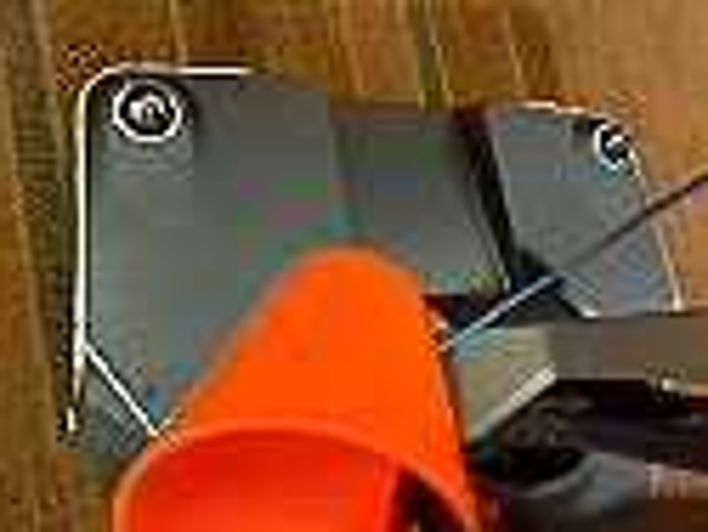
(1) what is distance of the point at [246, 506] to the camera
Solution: 0.135 metres
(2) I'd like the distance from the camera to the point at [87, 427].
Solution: 0.404 metres
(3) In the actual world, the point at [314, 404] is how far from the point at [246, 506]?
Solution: 0.065 metres
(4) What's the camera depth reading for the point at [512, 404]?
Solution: 0.364 metres
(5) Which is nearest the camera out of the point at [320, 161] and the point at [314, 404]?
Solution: the point at [314, 404]
